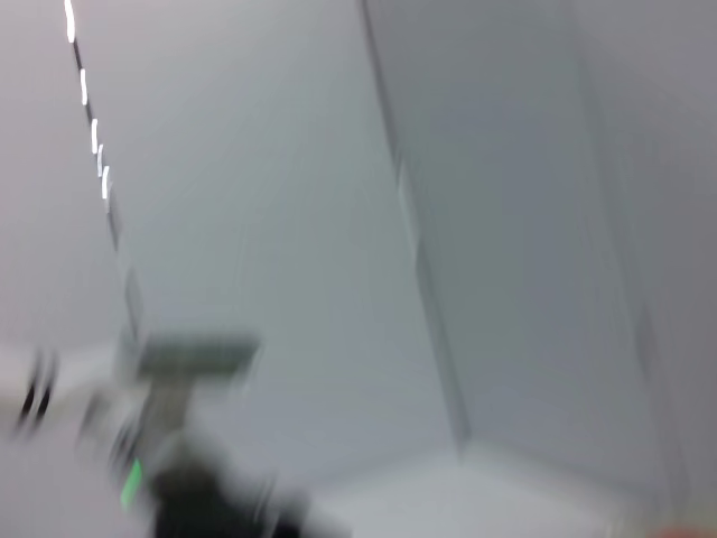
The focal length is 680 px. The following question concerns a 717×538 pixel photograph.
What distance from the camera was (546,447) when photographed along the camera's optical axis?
79.6 cm

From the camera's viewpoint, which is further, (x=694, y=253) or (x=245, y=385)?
(x=245, y=385)

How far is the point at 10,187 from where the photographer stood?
2.776 feet

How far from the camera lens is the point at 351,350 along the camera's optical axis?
973 millimetres

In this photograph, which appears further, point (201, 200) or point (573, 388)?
point (201, 200)

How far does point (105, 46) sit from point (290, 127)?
0.26 meters

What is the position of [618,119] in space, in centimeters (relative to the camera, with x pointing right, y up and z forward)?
(23.1, 13.8, 62.5)

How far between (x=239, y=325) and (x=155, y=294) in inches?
4.59

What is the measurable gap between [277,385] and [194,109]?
0.39 metres

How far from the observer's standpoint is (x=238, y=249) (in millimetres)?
929

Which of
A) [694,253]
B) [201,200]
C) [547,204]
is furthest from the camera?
[201,200]

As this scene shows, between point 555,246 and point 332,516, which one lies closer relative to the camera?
point 555,246

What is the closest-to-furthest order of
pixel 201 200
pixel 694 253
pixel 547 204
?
pixel 694 253 → pixel 547 204 → pixel 201 200

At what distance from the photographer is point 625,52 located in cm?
60.4

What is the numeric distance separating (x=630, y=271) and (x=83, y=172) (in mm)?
664

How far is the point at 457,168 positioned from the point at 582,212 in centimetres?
21.1

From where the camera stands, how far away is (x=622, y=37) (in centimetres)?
60.3

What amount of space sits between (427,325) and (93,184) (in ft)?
1.63

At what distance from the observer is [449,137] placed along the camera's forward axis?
853mm

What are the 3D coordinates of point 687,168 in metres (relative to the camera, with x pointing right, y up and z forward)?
(0.265, 0.084, 0.564)

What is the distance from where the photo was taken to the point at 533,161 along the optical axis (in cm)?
72.9

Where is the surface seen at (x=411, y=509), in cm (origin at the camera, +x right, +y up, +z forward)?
(6.3, -32.7, 93.5)

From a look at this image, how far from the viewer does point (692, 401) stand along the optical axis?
58.0cm
